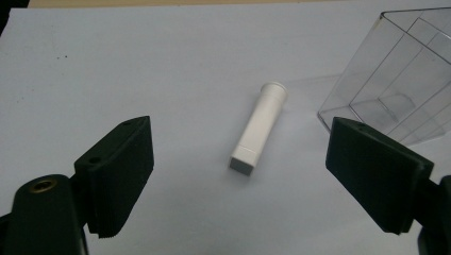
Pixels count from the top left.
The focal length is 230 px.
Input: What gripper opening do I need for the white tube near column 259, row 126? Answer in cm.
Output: Roughly 1.9 cm
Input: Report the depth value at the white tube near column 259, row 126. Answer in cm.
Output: Roughly 18.6 cm
